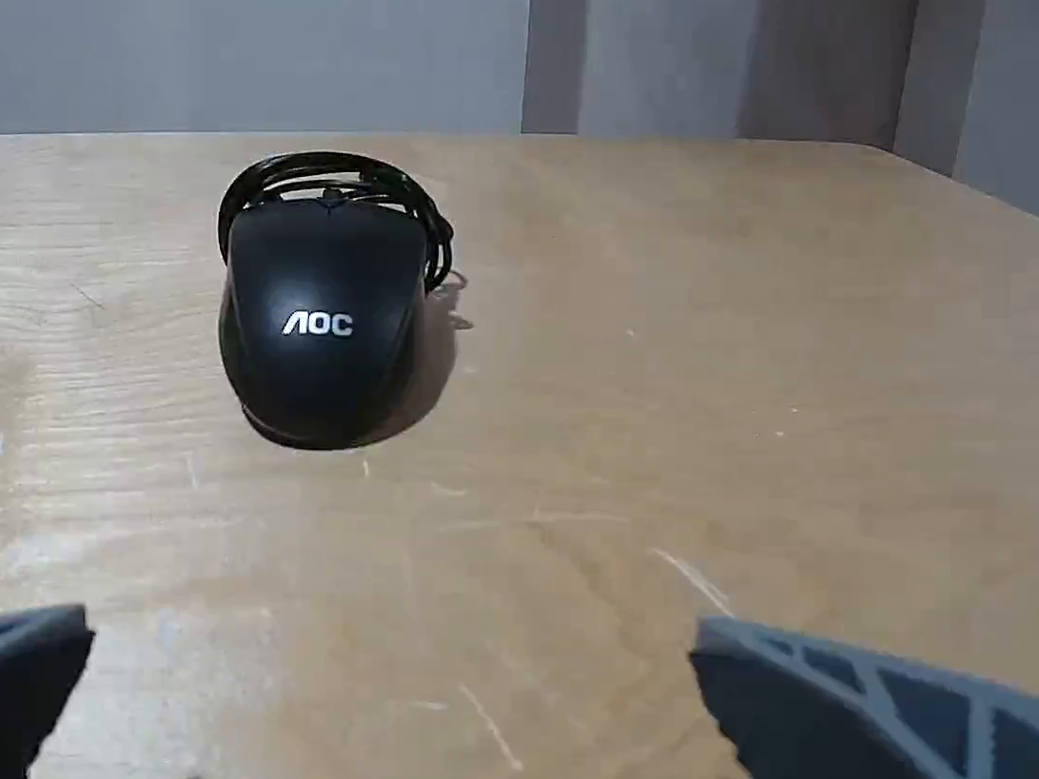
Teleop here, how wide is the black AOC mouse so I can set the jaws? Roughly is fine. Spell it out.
two inches
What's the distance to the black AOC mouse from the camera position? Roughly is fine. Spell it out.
ten inches
